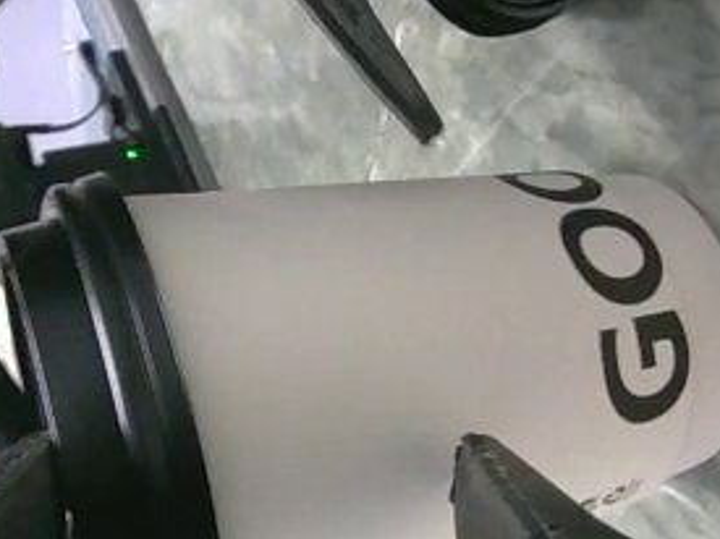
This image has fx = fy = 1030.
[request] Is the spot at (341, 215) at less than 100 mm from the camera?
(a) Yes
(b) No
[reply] b
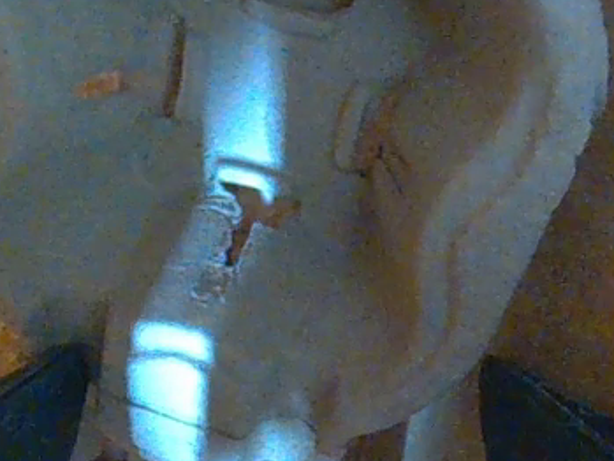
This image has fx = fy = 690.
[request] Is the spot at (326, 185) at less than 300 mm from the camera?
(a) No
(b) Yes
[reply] b
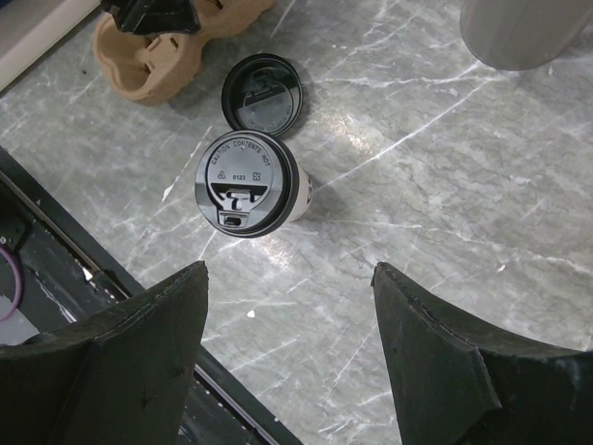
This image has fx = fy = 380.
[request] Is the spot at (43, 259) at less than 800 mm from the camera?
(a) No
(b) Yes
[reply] b
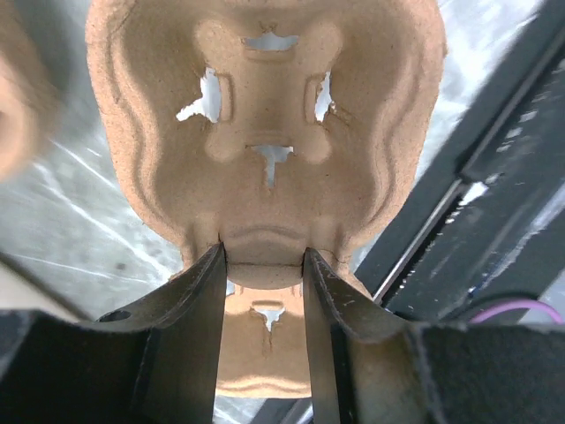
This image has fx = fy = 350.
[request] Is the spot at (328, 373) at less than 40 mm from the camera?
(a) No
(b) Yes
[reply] a
